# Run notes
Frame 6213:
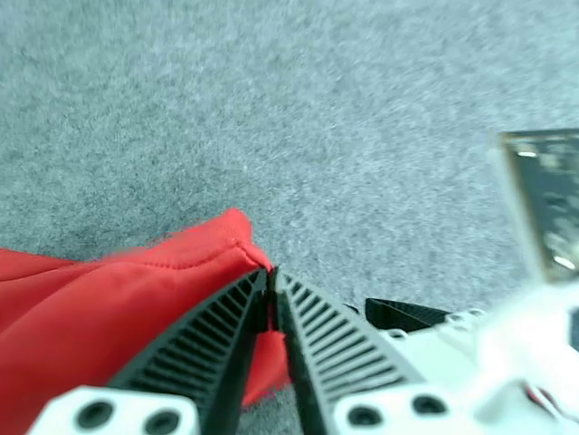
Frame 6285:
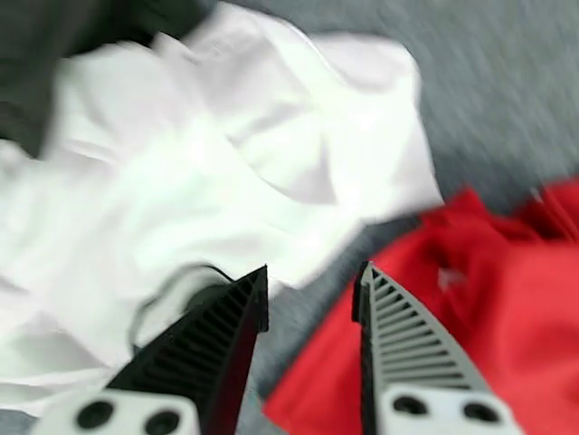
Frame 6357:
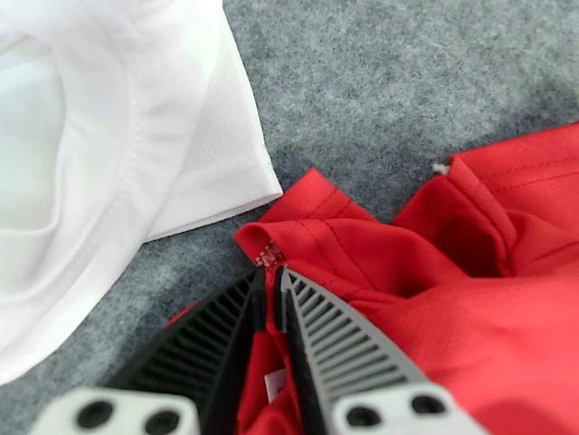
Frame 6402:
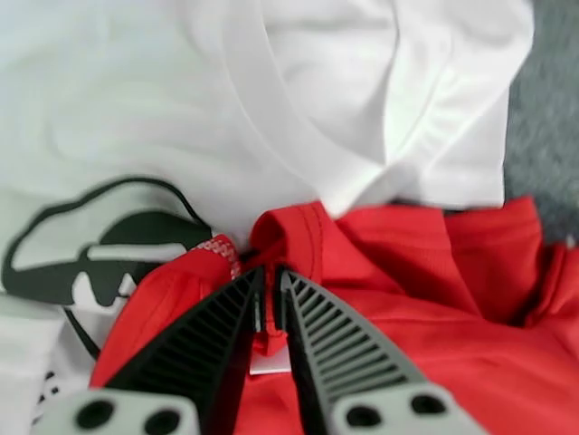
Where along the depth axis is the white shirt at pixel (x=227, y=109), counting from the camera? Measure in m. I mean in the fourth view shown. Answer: about 0.146 metres
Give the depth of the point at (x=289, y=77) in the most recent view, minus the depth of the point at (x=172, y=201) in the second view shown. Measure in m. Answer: -0.055 metres
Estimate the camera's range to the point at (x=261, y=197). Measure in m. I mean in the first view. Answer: about 0.251 metres
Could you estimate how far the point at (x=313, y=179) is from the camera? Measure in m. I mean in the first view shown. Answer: about 0.261 metres
